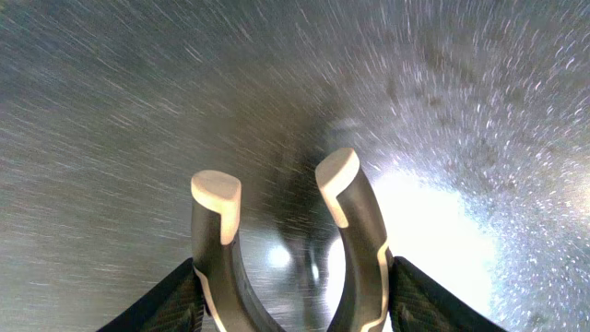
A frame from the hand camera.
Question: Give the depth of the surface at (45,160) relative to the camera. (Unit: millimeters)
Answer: I'd say 159 millimeters.

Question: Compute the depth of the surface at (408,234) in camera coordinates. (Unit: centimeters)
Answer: Roughly 15.1 centimeters.

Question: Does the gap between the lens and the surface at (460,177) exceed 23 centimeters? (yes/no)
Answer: no

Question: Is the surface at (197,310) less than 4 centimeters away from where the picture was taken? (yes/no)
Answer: no

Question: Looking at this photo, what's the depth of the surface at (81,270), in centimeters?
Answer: Looks like 16.5 centimeters.

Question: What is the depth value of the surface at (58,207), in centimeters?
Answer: 16.2 centimeters from the camera.

